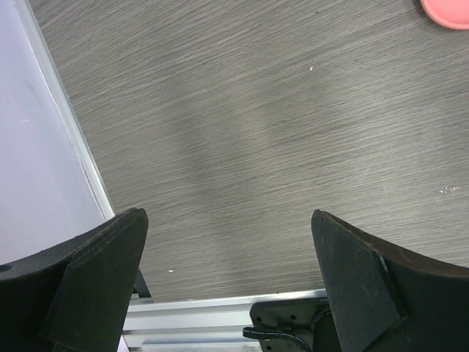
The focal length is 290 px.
What direction, left or right, puts the gripper in line with the pink tray @ (450,14)?
=> right
Quick check: fingertips to the pink tray @ (450,14), along the approach axis, how far? Answer in mm. Digits only.
=> 139
